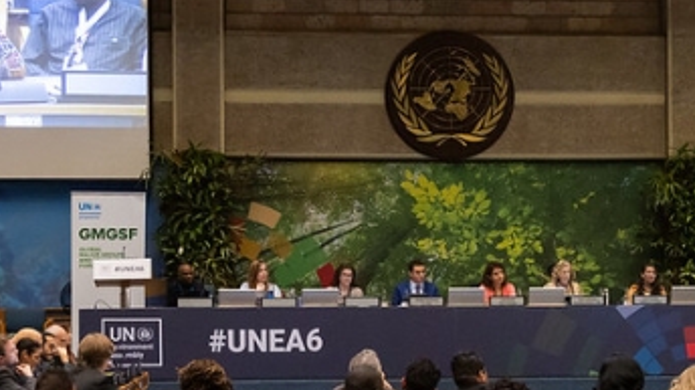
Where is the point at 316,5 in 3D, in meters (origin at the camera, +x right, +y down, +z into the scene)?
(-0.35, -2.10, 18.25)

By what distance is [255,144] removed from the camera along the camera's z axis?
18.0m

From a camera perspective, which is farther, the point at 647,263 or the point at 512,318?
the point at 647,263

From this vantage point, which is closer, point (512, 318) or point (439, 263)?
point (512, 318)

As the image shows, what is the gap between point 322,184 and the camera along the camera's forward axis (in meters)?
18.0

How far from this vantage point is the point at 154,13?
17952mm

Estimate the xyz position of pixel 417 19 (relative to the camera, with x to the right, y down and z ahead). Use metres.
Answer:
(0.78, -1.95, 18.25)

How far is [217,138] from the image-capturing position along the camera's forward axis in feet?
58.3

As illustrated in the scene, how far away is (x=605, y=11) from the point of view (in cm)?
1846

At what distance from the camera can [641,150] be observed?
59.7ft

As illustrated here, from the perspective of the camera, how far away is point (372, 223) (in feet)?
58.8

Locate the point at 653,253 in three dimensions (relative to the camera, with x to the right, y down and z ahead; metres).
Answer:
(3.38, 0.65, 18.03)

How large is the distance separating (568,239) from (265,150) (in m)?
3.47

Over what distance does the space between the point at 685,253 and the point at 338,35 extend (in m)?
4.47

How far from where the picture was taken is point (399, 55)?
18.1m

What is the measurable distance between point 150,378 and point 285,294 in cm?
235

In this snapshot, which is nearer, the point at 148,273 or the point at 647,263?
the point at 148,273

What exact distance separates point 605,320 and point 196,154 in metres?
5.29

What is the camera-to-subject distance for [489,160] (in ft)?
59.4

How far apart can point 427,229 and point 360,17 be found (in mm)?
2486

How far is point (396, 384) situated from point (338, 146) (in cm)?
483
